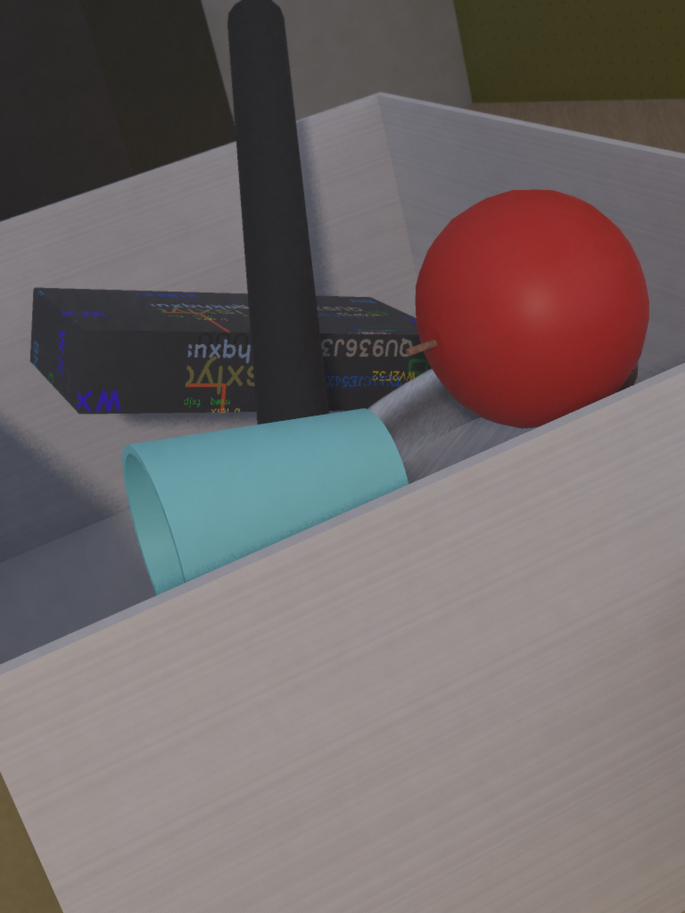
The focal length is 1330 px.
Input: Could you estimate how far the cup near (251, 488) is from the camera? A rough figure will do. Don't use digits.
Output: forty centimetres
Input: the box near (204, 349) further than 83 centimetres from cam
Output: no
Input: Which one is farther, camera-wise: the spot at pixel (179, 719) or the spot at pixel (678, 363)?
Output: the spot at pixel (678, 363)
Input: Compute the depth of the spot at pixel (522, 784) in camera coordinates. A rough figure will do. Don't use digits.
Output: thirty-five centimetres
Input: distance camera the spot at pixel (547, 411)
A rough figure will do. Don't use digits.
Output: forty-three centimetres
